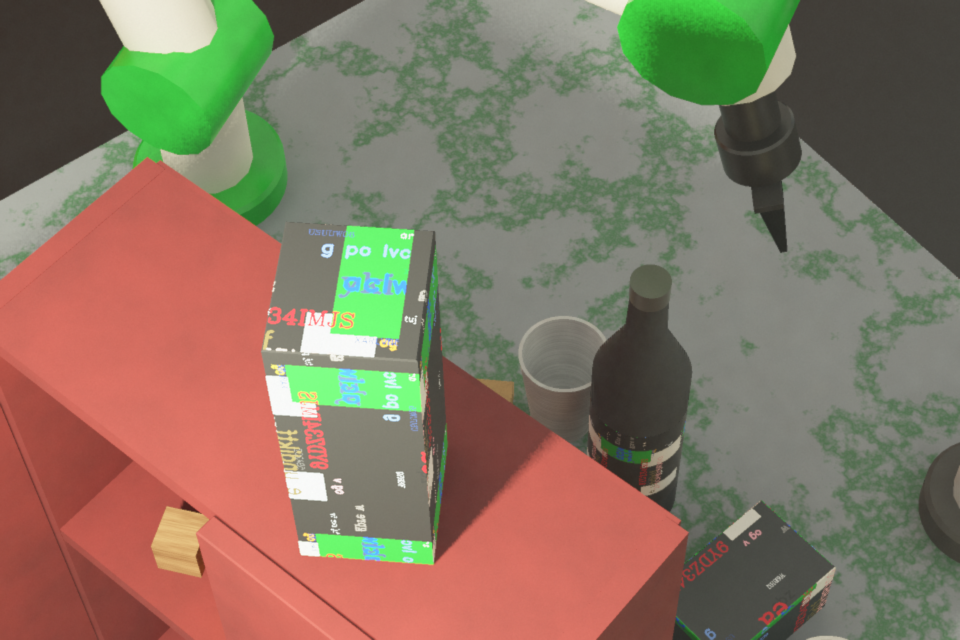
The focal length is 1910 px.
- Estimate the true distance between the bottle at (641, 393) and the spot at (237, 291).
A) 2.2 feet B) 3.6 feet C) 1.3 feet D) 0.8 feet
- C)
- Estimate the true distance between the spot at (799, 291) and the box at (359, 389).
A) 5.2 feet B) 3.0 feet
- B)
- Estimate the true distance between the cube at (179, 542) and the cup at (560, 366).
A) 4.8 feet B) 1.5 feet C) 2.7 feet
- B)
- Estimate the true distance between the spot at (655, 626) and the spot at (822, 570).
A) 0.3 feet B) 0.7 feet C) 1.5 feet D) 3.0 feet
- C)
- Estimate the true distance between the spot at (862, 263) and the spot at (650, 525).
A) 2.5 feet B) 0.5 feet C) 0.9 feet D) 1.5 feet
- A)
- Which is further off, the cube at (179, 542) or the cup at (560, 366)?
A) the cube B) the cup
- B)
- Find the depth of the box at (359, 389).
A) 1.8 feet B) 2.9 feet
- B)
